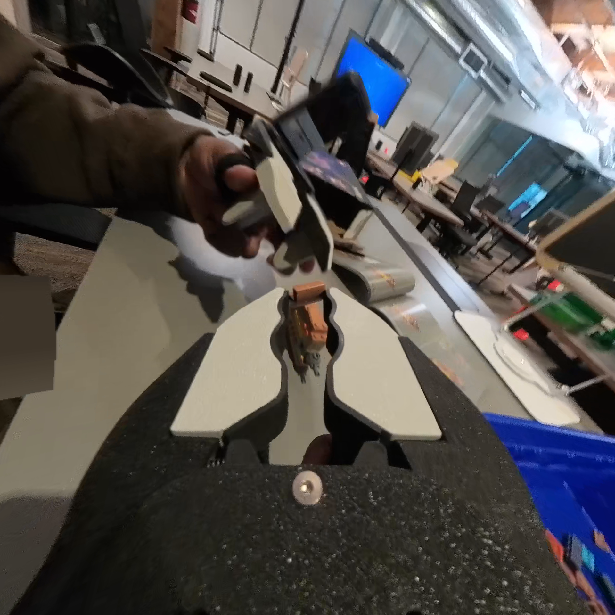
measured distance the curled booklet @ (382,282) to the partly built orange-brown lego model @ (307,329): 0.20 metres
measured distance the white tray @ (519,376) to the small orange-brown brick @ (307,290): 0.50 metres
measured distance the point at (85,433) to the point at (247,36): 6.90 metres
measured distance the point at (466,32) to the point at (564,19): 1.34 metres
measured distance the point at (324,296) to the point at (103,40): 2.27 metres
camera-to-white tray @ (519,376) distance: 0.45 metres
